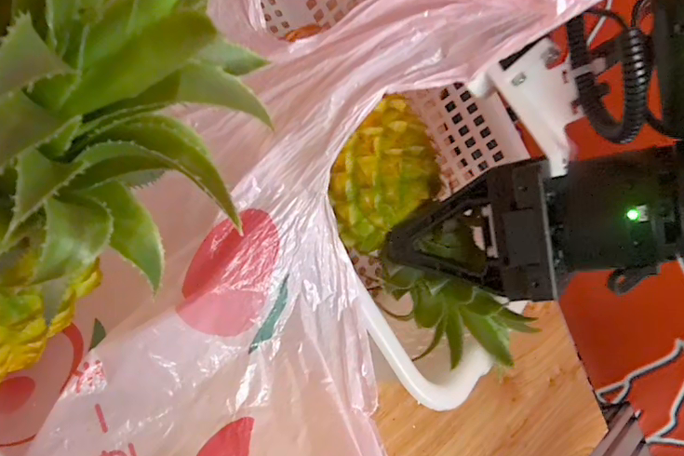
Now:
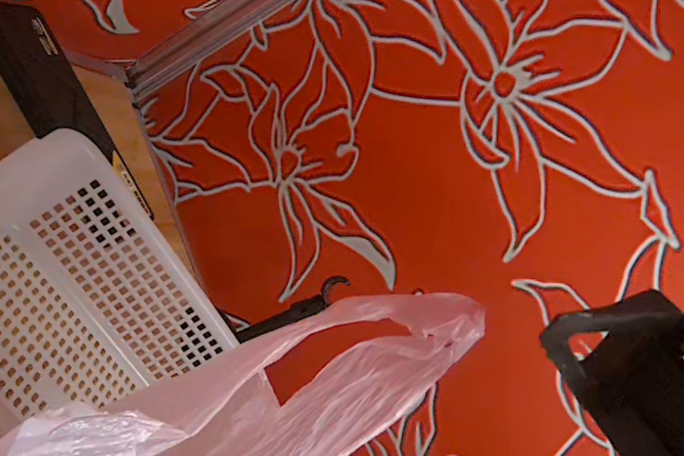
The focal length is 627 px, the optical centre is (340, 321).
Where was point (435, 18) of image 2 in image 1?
out of view
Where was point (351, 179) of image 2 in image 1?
out of view
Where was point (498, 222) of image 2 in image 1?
out of view
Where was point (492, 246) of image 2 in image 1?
out of view
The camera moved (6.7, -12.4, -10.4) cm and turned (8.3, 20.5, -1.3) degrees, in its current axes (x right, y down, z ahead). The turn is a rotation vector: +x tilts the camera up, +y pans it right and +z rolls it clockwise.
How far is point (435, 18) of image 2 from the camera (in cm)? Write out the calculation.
Same point in image 1: out of view, so can't triangulate
Depth: about 79.1 cm
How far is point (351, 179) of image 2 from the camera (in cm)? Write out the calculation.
Same point in image 1: out of view, so can't triangulate
Depth: about 85.3 cm
